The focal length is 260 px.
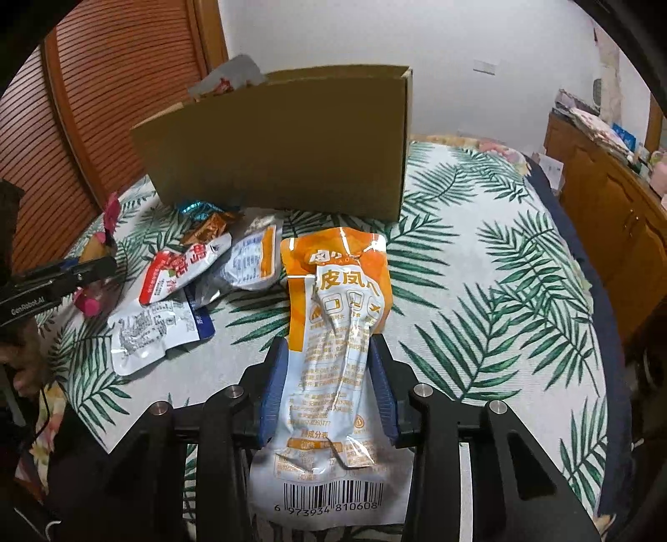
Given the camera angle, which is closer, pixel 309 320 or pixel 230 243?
pixel 309 320

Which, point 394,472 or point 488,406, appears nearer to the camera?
point 488,406

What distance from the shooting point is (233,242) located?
19.1 cm

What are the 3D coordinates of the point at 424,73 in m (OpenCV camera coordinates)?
(0.674, -1.402, 1.263)

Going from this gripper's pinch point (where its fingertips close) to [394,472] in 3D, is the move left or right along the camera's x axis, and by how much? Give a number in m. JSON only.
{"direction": "right", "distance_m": 0.027}

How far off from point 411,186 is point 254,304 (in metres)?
0.196

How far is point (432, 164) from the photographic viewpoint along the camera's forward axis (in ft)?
0.939

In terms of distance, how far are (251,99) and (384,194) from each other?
0.129 meters

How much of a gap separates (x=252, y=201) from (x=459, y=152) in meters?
0.300

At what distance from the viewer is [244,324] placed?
159 mm

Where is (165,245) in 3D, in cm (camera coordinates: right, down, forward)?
(-16.7, -3.3, 22.7)

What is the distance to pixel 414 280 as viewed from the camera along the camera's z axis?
0.170 metres

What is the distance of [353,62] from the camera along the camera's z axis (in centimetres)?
133.5

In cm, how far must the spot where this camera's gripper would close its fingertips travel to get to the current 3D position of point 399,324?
4.8

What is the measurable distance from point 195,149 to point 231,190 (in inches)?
2.32

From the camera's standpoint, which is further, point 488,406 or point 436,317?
point 436,317

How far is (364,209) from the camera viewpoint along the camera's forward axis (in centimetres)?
21.1

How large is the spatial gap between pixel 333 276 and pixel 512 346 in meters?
0.123

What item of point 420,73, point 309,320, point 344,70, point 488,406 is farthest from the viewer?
point 420,73

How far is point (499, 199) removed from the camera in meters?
0.230

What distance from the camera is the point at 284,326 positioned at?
6.13 inches

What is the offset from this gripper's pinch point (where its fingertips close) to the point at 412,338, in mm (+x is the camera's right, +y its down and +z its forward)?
(49, 0, 13)

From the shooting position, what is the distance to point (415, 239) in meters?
0.195

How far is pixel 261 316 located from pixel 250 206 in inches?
5.36

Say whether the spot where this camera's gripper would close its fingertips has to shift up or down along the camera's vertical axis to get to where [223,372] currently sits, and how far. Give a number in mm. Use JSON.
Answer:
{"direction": "down", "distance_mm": 21}

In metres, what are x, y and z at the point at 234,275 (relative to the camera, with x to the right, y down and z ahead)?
(-0.062, -0.001, 0.167)

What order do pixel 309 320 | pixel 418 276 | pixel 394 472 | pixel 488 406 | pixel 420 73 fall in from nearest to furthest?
pixel 488 406
pixel 394 472
pixel 309 320
pixel 418 276
pixel 420 73
